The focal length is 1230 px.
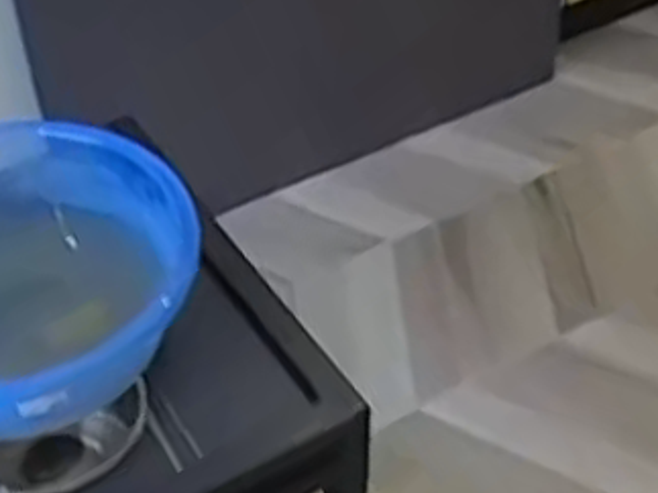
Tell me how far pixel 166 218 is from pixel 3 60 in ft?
2.087

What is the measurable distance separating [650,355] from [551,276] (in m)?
0.218

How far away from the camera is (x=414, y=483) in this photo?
56.33 inches

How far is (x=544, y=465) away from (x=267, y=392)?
0.662 meters

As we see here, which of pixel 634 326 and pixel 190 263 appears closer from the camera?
pixel 190 263

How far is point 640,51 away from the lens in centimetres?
211.3

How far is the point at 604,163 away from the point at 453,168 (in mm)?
232

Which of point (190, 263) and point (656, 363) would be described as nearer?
point (190, 263)

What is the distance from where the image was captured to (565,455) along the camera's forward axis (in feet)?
5.161

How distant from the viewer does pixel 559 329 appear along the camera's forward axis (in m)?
1.712

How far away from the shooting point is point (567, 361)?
1.673m

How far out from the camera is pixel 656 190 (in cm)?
191.2

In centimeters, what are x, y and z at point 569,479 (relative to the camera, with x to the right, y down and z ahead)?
(30.4, 29.4, 154.9)

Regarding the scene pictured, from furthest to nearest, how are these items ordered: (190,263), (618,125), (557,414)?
(618,125)
(557,414)
(190,263)

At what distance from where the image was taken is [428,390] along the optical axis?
165.5 centimetres

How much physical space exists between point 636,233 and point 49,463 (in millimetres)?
938

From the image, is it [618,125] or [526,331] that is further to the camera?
[618,125]

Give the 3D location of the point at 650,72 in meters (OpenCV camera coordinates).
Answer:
(0.537, -0.290, 2.078)

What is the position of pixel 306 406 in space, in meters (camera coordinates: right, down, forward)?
(-0.018, 0.130, 1.000)

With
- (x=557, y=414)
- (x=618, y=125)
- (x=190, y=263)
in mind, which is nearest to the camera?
(x=190, y=263)

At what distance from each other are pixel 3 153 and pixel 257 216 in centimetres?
73.5

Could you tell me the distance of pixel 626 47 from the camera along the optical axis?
212.2 centimetres

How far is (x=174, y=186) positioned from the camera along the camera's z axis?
3.322 ft
